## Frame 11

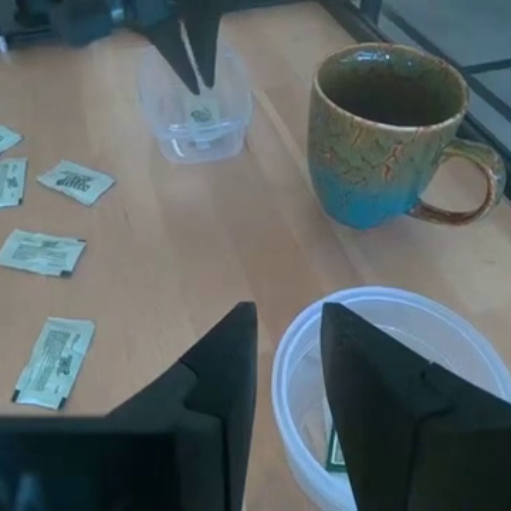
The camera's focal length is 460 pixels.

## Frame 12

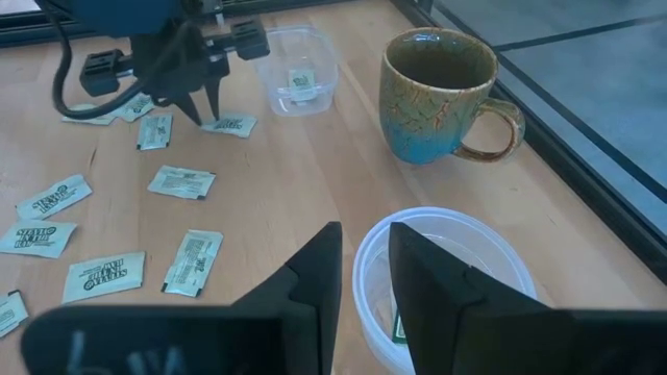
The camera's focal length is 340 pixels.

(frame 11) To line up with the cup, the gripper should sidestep right.
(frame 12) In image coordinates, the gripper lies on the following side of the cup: left.
